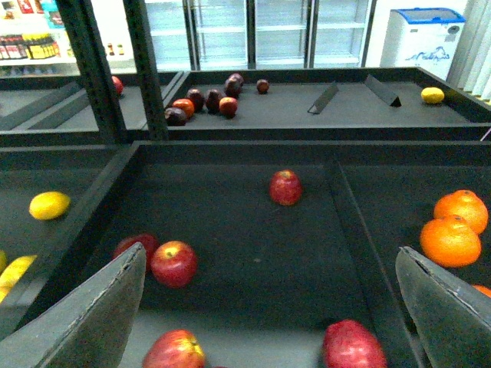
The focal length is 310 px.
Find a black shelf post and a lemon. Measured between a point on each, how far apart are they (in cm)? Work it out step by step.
Black shelf post: pixel (75, 11), depth ≈ 73.8 cm
Lemon: pixel (48, 205), depth ≈ 74.0 cm
Gap in the image plane ≈ 47.6 cm
Depth gap = 74.0 − 73.8 = 0.2 cm
Distance = √(gap in the image plane² + depth gap²) = √(47.6² + 0.2²) = 47.6 cm
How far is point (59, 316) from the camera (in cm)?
6.7
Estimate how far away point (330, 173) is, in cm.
85.1
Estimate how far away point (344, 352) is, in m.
0.383
